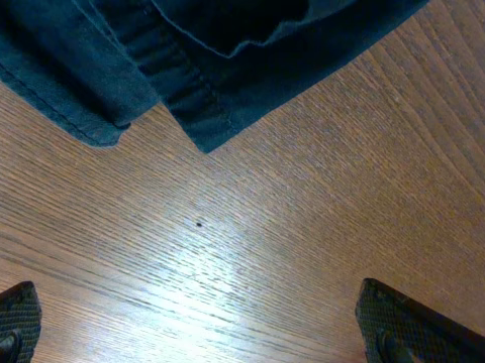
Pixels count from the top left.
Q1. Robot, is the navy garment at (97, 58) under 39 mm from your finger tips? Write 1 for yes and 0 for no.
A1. 0

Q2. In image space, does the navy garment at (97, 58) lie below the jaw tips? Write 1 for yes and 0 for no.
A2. 0

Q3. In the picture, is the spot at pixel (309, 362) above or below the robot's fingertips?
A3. below

